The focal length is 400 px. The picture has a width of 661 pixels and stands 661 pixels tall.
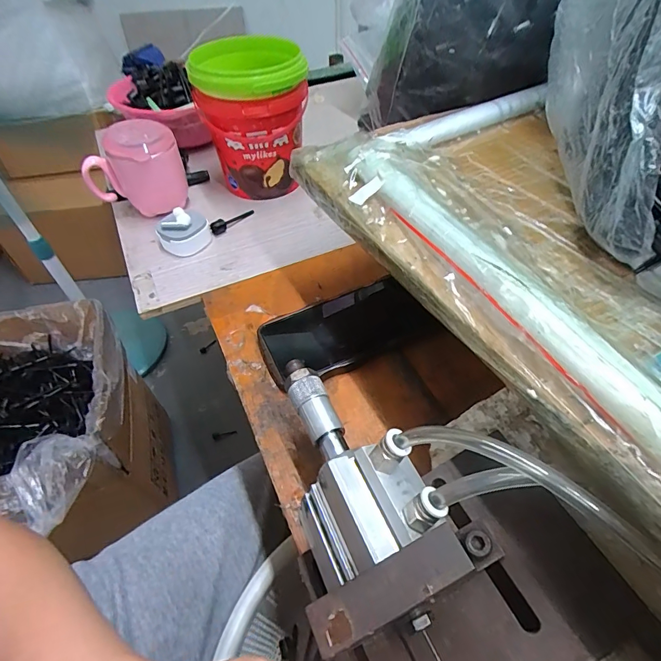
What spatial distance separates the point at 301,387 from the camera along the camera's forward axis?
26.0 centimetres

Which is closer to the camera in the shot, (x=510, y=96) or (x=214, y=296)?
(x=510, y=96)

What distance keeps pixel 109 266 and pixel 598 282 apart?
60.34 inches

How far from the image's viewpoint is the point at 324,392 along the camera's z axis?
26.1cm

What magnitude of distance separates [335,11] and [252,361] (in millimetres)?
1672

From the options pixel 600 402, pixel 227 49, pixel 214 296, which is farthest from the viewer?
pixel 227 49

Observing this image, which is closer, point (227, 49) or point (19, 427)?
point (227, 49)

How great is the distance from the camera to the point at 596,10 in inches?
9.86

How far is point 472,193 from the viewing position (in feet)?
0.92

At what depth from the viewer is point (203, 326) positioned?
133.6 centimetres

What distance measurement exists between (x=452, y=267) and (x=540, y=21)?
278 millimetres

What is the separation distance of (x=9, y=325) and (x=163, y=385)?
1.532ft

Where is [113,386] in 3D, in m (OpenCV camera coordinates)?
(-0.360, 0.093, 0.666)

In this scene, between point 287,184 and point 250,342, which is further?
point 287,184

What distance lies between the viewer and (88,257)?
1.37 m

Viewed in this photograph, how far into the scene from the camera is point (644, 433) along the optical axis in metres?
0.15

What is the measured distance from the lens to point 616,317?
0.20 m

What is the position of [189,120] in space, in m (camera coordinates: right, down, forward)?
(-0.198, -0.295, 0.565)

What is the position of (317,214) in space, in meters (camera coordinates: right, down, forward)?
(-0.017, -0.148, 0.512)

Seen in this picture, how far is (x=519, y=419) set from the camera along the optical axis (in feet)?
0.85

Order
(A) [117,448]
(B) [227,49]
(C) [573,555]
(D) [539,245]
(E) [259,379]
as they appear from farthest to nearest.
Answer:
(A) [117,448], (B) [227,49], (E) [259,379], (D) [539,245], (C) [573,555]

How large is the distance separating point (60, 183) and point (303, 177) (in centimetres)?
152.2

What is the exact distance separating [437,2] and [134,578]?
585mm
